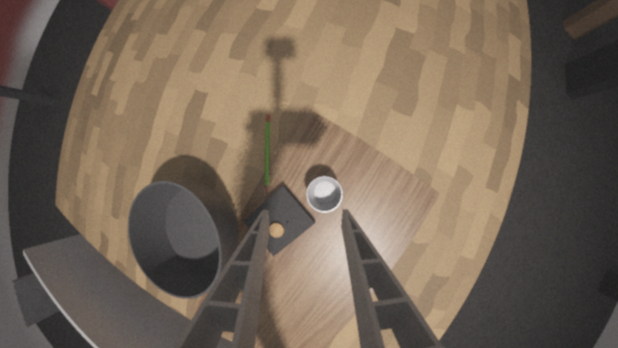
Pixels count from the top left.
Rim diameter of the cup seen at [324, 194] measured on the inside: 4.7 centimeters
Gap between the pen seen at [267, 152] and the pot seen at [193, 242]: 6.3 centimeters
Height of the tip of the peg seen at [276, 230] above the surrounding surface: 0.7 centimeters
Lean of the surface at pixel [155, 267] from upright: 2 degrees
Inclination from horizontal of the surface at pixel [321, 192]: 1 degree
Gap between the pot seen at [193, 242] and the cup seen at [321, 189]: 11.9 centimeters
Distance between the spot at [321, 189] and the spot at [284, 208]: 6.4 centimeters
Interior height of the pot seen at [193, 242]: 9.0 centimeters
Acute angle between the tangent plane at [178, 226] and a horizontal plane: 0 degrees
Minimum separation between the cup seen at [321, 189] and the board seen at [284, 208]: 1.8 centimeters
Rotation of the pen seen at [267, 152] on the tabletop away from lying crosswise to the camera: 89 degrees
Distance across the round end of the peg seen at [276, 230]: 2.2 centimeters
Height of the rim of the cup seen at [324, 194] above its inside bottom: 3.9 centimeters
